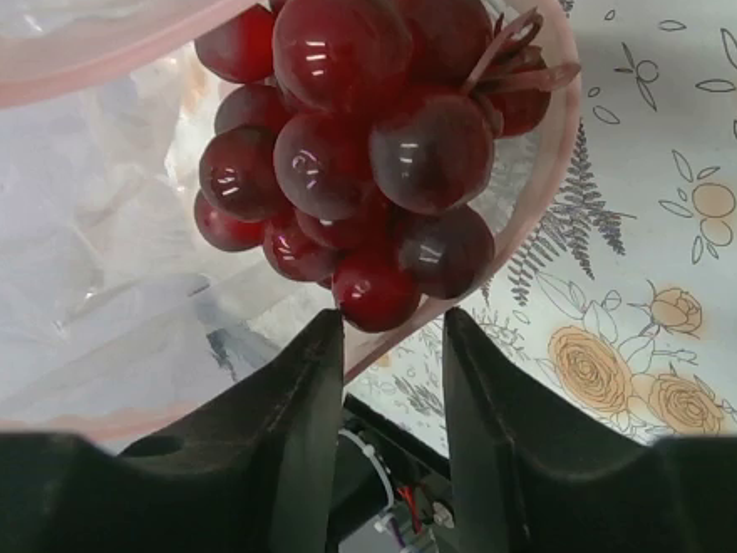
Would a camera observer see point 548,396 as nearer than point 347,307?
Yes

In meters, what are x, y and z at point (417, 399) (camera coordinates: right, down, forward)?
(0.030, 0.073, 0.397)

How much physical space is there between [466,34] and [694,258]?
0.394 ft

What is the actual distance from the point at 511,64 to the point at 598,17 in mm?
80

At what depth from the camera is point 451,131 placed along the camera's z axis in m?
0.11

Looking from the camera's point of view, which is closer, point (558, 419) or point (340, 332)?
point (558, 419)

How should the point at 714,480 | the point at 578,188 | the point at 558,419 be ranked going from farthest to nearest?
the point at 578,188, the point at 558,419, the point at 714,480

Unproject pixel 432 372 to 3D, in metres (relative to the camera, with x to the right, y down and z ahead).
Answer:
(0.036, 0.053, 0.366)

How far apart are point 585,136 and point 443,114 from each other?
0.12m

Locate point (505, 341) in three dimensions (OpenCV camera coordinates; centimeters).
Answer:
(6.2, 2.9, 29.7)

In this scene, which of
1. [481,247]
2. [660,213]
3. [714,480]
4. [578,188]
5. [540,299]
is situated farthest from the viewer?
[540,299]

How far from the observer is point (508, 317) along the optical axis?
0.940 feet

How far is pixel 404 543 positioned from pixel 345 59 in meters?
0.47

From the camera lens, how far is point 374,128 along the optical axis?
11.7 cm

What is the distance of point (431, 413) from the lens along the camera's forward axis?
0.39 metres

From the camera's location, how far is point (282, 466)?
0.07m

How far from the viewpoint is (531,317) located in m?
0.27

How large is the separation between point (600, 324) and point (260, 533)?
0.20 meters

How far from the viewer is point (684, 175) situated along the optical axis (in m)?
0.19

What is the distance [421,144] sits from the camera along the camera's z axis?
0.362 ft

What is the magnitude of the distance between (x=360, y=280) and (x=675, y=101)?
0.357 ft

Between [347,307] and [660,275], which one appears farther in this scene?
[660,275]

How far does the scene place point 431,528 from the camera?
0.47m
